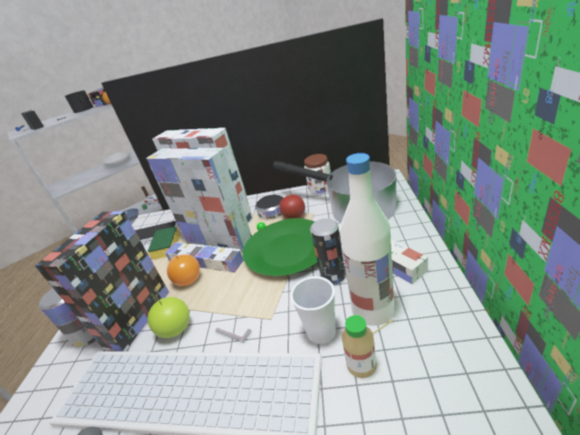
Question: Which has the lower depth value, the hex key at pixel (x=234, y=335) or the keyboard at pixel (x=196, y=393)?
[1] the keyboard [2] the hex key
Answer: 1

Question: What is the distance between the camera and the box at pixel (x=106, y=279)?
[1] 96.8 cm [2] 60.3 cm
Answer: 2

Question: Identify the one closer to the camera: the bottle at pixel (x=359, y=347) or point (x=429, y=20).
[1] the bottle at pixel (x=359, y=347) [2] point (x=429, y=20)
Answer: 1

Question: Less than 100 cm between the lens and point (x=117, y=222)?
[1] No [2] Yes
Answer: 2

Question: Which sits in front relative to the camera, point (x=169, y=224) or point (x=318, y=312)?
[1] point (x=169, y=224) [2] point (x=318, y=312)
Answer: 2

Question: how much behind point (x=140, y=372) is point (x=468, y=275)
[1] 10.2 cm [2] 17.7 cm
Answer: 1

Question: Checking: how far is point (x=436, y=403) from my camera right now?
[1] 31.0 cm [2] 68.5 cm [3] 101.7 cm [4] 46.1 cm
Answer: 4

